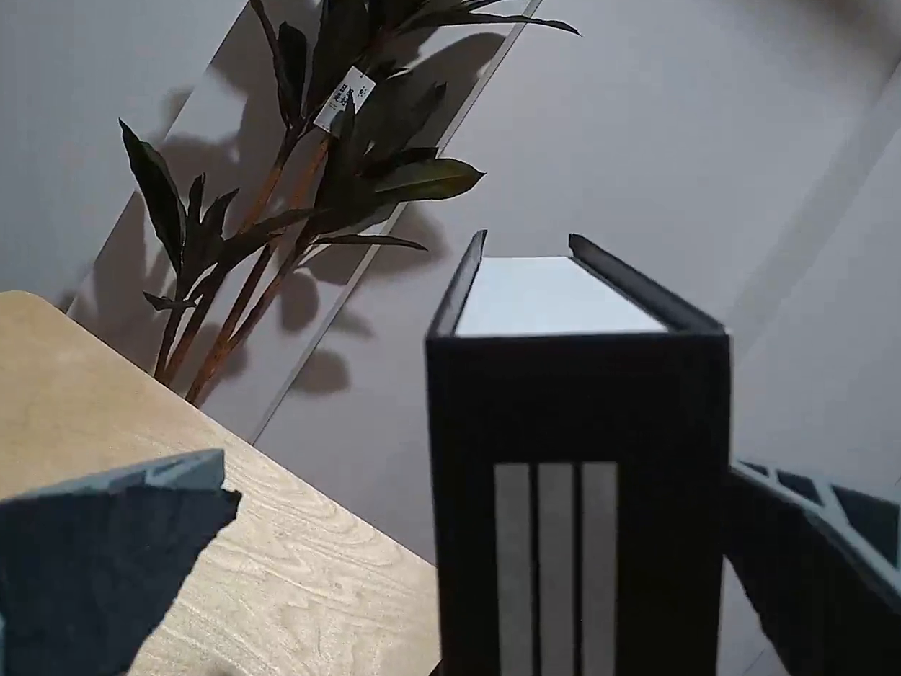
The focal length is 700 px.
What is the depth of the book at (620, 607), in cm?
8.6
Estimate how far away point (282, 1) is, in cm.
141.2
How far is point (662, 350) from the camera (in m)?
0.077
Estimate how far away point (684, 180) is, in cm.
164.0
